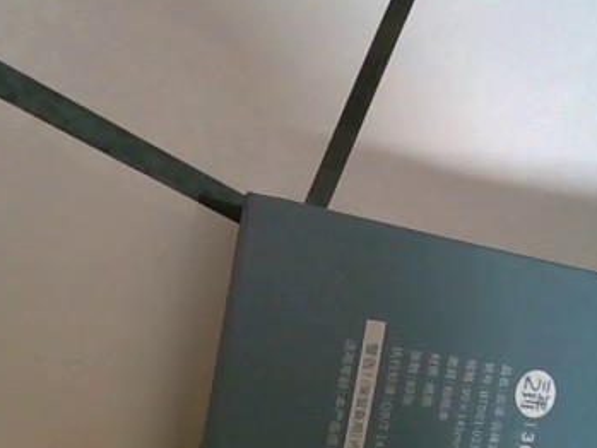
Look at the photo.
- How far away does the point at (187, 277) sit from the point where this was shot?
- 9.1 cm or so.
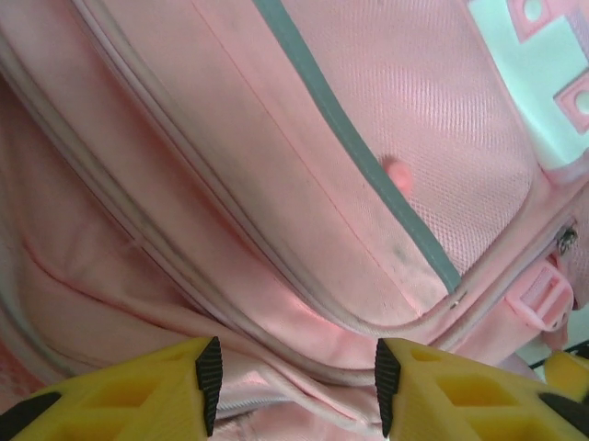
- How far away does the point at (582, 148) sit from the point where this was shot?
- 19.5 cm or so.
